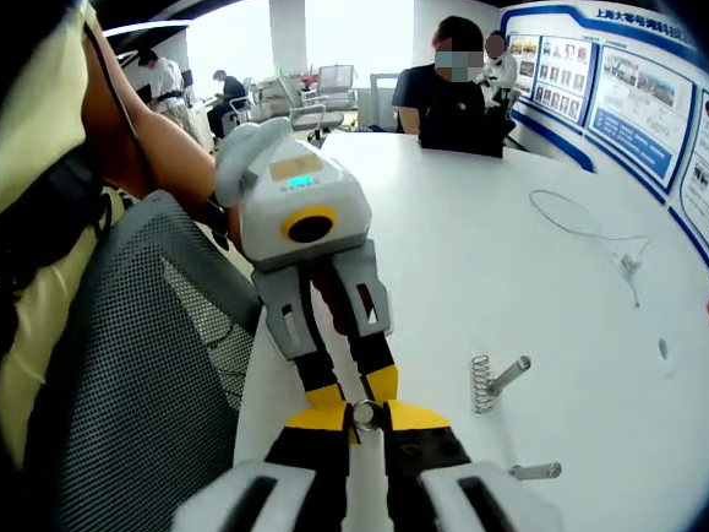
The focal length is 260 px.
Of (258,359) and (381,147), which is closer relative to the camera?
(258,359)

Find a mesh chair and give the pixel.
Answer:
(156, 346)

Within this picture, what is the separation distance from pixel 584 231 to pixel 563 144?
282.1 centimetres

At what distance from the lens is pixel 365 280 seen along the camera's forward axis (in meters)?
0.166

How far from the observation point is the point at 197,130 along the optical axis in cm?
263.8

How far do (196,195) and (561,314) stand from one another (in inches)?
16.67

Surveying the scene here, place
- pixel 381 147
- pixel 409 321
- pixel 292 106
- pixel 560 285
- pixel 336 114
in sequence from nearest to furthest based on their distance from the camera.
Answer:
pixel 409 321 < pixel 560 285 < pixel 381 147 < pixel 292 106 < pixel 336 114

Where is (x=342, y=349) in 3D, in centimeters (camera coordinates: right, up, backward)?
(-1.2, -7.5, -22.4)

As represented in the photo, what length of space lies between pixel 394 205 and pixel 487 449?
33.9 centimetres

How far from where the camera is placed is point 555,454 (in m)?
0.128

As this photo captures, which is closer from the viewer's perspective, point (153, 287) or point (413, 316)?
point (153, 287)

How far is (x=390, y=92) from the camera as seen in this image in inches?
45.27

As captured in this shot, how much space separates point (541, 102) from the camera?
2130 millimetres

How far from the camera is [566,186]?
1.579 feet

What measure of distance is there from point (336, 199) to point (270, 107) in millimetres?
4782

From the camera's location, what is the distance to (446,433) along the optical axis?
0.067 m

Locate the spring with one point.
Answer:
(365,413)

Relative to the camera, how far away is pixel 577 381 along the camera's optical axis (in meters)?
0.172

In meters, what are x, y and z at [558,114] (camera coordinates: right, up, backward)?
(2.323, 1.827, -1.889)
